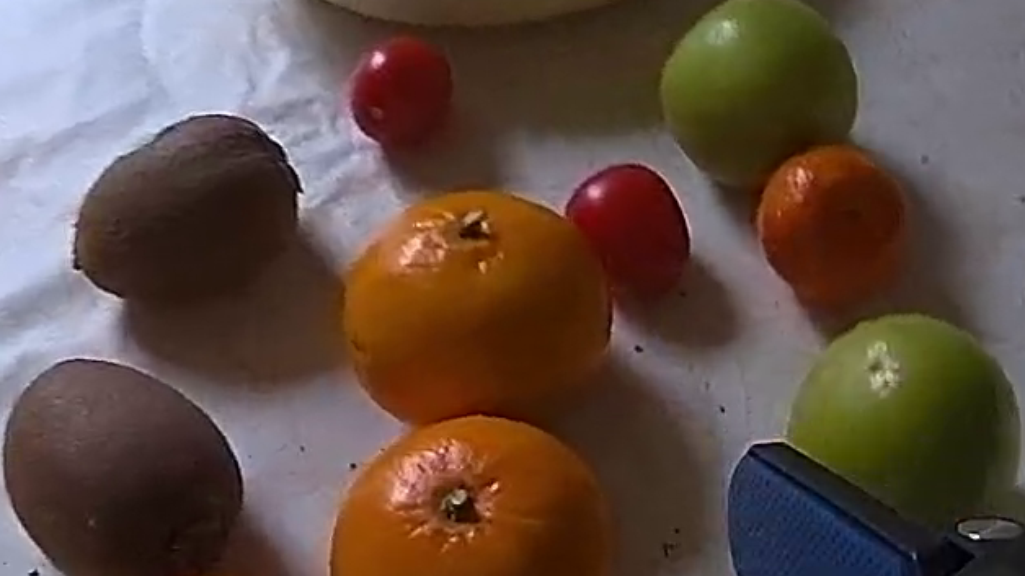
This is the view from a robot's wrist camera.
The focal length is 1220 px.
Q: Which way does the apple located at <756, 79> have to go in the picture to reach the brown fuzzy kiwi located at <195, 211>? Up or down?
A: down
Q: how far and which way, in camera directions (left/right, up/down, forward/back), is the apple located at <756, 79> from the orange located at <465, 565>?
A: 84 mm to the right; 100 mm up; 79 mm forward
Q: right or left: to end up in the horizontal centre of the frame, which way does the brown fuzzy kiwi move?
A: right
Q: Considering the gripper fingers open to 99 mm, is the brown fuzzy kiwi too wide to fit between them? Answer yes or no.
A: no
